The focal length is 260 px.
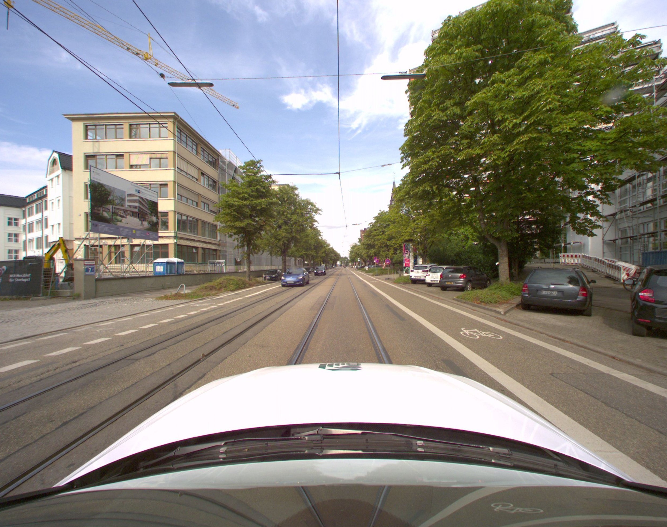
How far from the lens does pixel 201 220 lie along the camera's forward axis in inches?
1593

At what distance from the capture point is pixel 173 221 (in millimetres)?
33653

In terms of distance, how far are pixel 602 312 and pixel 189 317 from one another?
13168 mm

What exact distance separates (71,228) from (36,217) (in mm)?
32154

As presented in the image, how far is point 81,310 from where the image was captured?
10.3m

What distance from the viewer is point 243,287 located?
66.1 feet

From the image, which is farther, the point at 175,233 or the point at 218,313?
the point at 175,233

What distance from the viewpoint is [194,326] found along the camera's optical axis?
22.4 feet

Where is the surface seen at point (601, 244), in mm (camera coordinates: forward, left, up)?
(21372, -22395, 1575)

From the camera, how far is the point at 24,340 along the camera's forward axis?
615cm

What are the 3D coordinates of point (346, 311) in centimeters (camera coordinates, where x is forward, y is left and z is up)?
(867, -45, -158)

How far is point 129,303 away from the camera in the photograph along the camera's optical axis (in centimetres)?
1205

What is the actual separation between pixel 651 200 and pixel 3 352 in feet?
96.1

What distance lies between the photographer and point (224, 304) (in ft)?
36.8

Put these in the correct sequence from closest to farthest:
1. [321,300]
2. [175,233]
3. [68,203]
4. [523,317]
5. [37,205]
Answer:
[523,317], [321,300], [175,233], [68,203], [37,205]

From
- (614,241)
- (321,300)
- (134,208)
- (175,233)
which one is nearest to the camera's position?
(321,300)

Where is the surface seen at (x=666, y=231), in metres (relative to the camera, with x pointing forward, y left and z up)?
(17.26, -22.49, 2.13)

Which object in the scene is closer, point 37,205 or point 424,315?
point 424,315

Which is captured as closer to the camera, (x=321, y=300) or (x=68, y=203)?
(x=321, y=300)

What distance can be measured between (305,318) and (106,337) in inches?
184

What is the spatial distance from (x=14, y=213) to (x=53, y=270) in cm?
8530

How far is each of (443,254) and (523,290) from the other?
24522 mm

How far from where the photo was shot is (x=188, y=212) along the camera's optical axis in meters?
36.9
